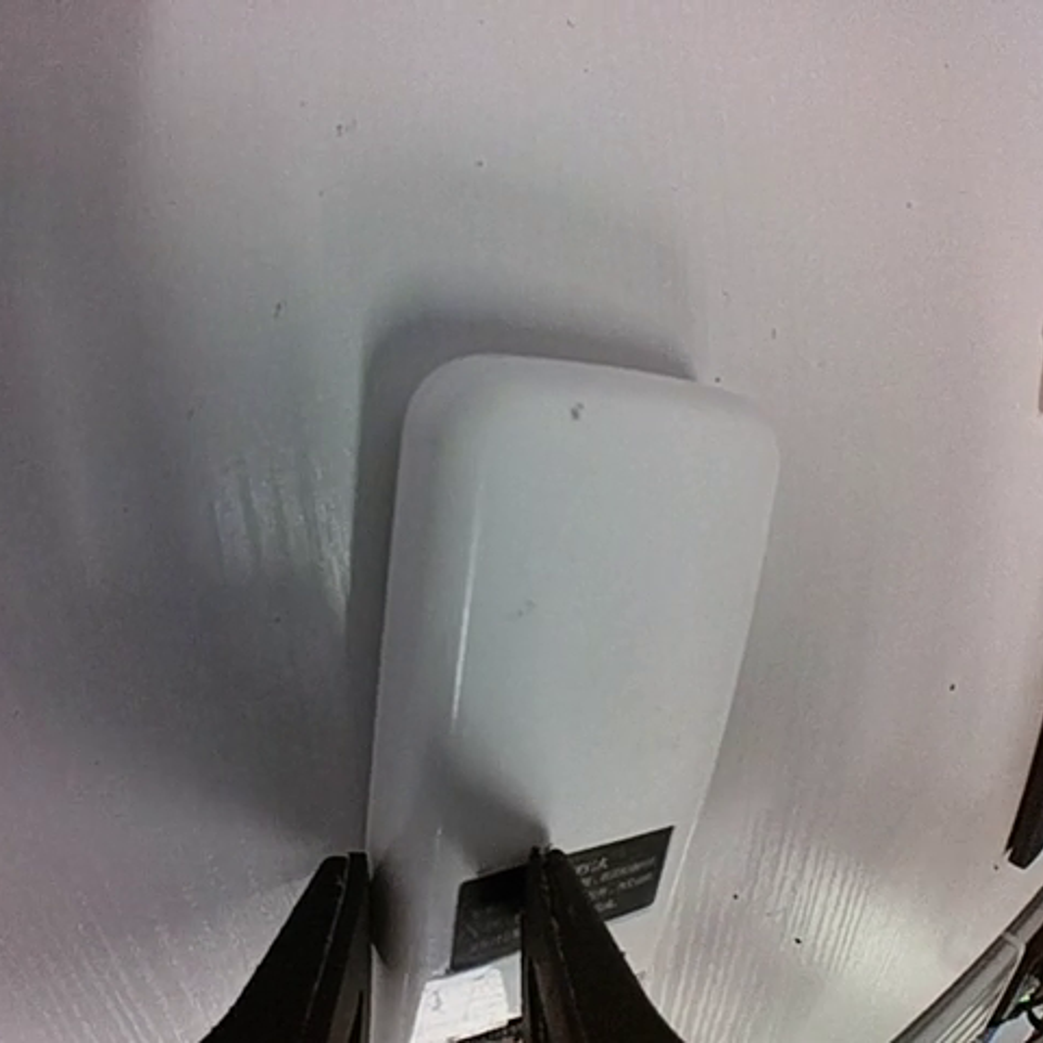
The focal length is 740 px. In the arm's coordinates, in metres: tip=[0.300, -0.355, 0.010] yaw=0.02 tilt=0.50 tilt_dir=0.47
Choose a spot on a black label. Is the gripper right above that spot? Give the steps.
Black label: pixel (620, 874)
Going straight down, the gripper lands at: (440, 891)
Gap right in the image ≈ 0.028 m
Gap up in the image ≈ -0.004 m
Image right, in the arm's axes = (cos(yaw), sin(yaw)) = (cos(0.02), sin(0.02)) = (1.000, 0.020)
Image up, in the arm's axes = (-sin(yaw), cos(yaw)) = (-0.020, 1.000)
Move = gap right * image right + gap up * image up = 0.028 * (1.000, 0.020) + (-0.004) * (-0.020, 1.000) = (0.028, -0.003) m
New position = tip + move = (0.300, -0.355) + (0.028, -0.003) = (0.328, -0.358) m
Distance to move = sqrt(0.028^2 + (-0.003)^2) = 0.028 m
Lined up (within 0.02 m)? 0.028 >= 0.02, so no
